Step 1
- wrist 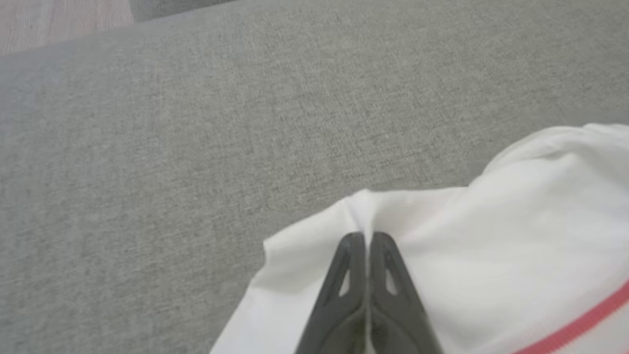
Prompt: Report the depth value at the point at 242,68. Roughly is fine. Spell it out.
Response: Seventeen centimetres

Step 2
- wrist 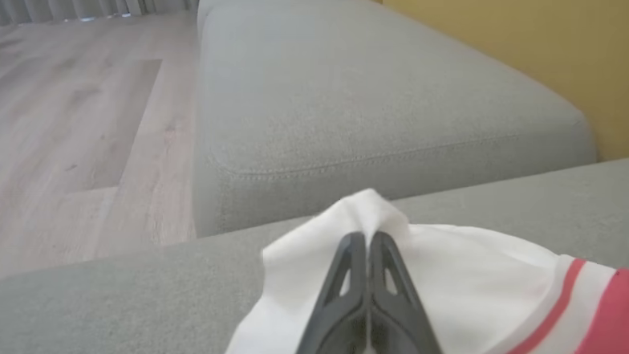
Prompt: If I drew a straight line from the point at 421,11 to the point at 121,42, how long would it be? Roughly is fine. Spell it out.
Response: Two hundred centimetres

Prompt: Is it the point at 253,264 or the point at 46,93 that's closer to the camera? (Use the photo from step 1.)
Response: The point at 253,264

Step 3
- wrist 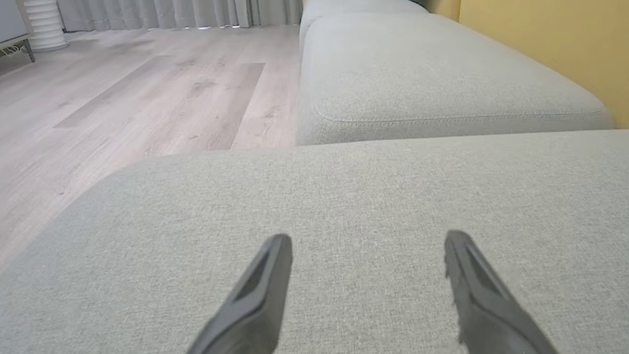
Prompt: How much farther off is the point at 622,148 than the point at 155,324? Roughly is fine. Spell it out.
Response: Fourteen centimetres

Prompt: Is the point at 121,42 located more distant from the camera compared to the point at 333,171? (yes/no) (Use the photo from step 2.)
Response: Yes

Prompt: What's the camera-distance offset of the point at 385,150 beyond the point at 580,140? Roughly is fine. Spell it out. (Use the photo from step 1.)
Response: Three centimetres

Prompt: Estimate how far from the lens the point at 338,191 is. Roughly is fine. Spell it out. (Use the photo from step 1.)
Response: Thirteen centimetres

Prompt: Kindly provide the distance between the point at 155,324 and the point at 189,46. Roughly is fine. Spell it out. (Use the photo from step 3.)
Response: Two hundred ninety-four centimetres

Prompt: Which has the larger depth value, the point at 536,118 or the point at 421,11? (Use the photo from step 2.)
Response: The point at 421,11

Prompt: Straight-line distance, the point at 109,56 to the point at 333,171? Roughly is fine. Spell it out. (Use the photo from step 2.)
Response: Two hundred fourteen centimetres

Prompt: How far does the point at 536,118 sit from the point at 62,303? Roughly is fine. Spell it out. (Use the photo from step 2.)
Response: Fifty-five centimetres

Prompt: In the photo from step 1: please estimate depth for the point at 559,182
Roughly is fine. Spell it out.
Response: Eleven centimetres

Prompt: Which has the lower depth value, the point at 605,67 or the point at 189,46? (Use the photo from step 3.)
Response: The point at 605,67

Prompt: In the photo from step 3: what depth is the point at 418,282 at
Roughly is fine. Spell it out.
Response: Twenty-five centimetres

